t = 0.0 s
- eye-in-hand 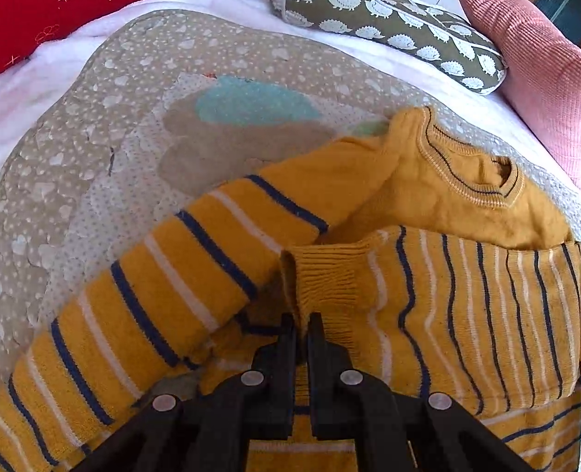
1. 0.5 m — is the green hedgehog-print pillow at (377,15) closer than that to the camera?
yes
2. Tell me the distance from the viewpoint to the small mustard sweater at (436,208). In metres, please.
0.188
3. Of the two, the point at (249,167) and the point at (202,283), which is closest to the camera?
point at (202,283)
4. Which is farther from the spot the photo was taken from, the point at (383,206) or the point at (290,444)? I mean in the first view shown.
point at (383,206)
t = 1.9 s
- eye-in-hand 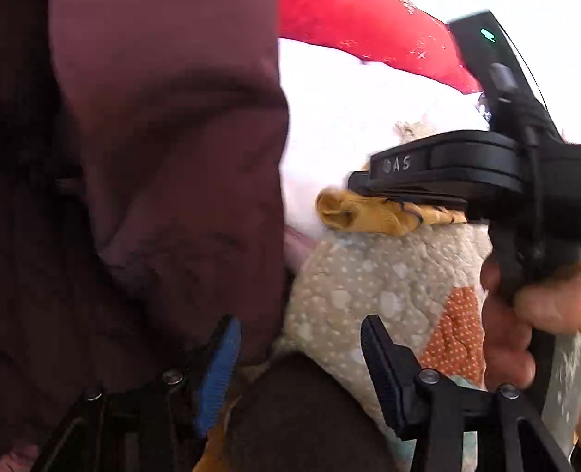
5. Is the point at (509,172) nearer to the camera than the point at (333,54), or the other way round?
point at (509,172)
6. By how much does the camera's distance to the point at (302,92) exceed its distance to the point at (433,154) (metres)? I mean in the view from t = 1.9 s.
0.214
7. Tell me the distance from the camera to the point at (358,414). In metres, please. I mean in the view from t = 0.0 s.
0.063
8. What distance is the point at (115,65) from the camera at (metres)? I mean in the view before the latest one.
0.189
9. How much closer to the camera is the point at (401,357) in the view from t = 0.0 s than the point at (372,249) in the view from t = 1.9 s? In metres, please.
0.059
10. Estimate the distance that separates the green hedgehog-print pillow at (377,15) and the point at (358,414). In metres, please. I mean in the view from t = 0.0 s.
0.411
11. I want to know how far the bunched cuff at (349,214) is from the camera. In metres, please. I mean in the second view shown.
0.174
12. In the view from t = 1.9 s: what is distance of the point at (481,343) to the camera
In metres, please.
0.170
